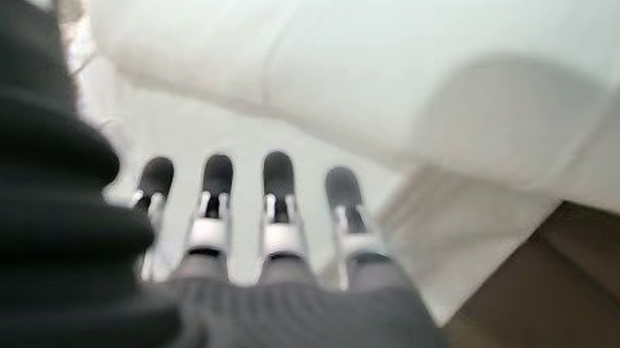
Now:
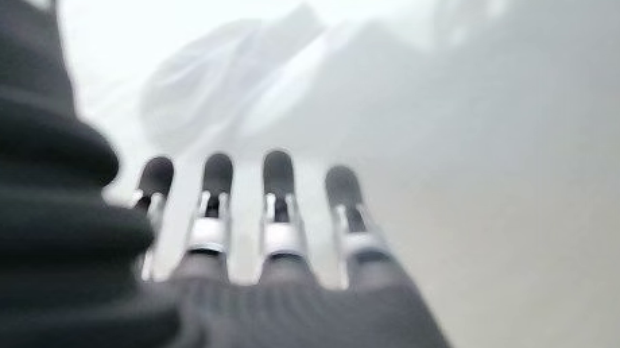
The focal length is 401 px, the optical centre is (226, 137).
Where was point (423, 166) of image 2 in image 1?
[510, 125]
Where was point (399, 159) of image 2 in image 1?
[487, 124]
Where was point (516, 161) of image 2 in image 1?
[591, 105]
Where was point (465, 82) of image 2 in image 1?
[533, 48]
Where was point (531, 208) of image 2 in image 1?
[611, 142]
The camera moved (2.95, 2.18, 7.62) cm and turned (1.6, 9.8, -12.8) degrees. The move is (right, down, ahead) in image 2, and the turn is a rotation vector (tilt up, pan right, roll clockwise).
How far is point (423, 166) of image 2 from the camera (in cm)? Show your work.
Same point in image 1: (510, 125)
Lens distortion: small
Without the rotation = (510, 125) rotated by (-1.6, -9.8, 12.8) degrees = (413, 187)
Parallax in y = 187 - 166 = 21 px
Pixels from centre = 187 - 137 = 50 px
Depth = (focal length * move down - pixels from centre * move ahead) / parallax = (401 * 2.18 - 50 * 7.62) / 21 = (874.18 - 381) / 21 = 493.18 / 21 = 23.5 cm
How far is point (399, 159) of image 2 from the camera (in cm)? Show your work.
Same point in image 1: (487, 124)
Lens distortion: small
Without the rotation = (487, 124) rotated by (-1.6, -9.8, 12.8) degrees = (395, 182)
Parallax in y = 182 - 159 = 23 px
Pixels from centre = 182 - 137 = 45 px
Depth = (focal length * move down - pixels from centre * move ahead) / parallax = (401 * 2.18 - 45 * 7.62) / 23 = (874.18 - 342.9) / 23 = 531.28 / 23 = 23.1 cm
